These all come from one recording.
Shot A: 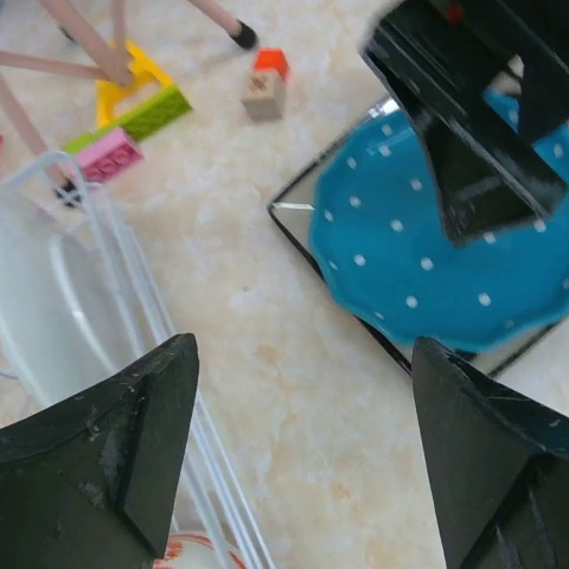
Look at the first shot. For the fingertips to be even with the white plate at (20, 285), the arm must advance eight centimetres.
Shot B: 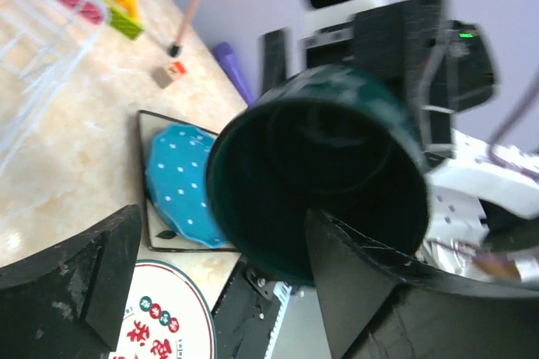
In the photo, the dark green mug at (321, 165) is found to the right of the gripper.
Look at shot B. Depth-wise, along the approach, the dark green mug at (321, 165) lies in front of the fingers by four centimetres.
